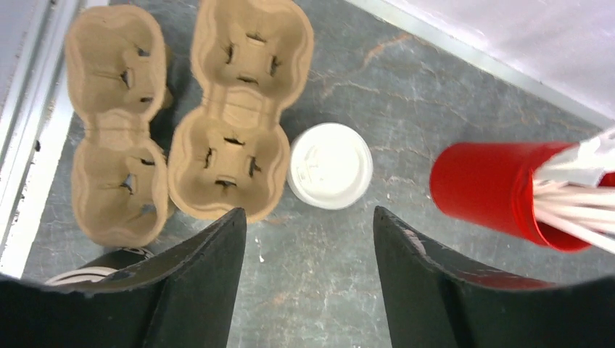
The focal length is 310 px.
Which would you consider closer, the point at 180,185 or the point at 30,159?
the point at 180,185

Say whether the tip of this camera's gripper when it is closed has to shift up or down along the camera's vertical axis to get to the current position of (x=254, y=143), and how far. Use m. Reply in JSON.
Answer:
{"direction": "up", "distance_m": 0.050}

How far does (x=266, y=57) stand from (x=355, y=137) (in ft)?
0.41

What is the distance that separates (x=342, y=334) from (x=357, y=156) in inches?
9.47

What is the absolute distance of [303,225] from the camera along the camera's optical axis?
38.4 cm

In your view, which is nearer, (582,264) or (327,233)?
(327,233)

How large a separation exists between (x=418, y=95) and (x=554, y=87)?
22.5cm

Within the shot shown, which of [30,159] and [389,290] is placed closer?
[389,290]

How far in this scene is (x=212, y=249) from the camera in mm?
98

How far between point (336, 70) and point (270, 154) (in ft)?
0.48

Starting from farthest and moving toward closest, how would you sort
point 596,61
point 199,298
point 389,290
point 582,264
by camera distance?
point 582,264
point 596,61
point 389,290
point 199,298

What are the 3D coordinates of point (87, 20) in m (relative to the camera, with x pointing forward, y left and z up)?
(0.276, 0.200, 0.137)

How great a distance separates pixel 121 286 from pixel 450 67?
446 millimetres

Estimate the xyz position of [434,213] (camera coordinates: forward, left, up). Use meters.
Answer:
(0.427, -0.166, -0.052)

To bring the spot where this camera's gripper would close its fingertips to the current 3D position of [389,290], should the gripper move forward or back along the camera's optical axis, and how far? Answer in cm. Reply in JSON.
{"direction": "back", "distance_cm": 3.1}

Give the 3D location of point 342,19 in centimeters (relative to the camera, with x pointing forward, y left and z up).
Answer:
(37.3, -3.6, 18.6)

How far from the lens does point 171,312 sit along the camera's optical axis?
0.07 m

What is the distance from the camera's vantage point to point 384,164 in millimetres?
403

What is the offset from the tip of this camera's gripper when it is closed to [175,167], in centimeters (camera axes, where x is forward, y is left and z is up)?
(12.6, 11.8, 2.6)

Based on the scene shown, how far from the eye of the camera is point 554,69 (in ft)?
1.39

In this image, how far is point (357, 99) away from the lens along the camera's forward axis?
38.6cm

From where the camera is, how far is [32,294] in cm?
4.0

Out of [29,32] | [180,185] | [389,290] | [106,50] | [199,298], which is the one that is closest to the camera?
[199,298]

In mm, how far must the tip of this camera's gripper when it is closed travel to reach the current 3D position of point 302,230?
241

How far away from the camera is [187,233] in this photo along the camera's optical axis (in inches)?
13.89

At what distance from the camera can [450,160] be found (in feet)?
1.30

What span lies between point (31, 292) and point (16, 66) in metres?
0.41
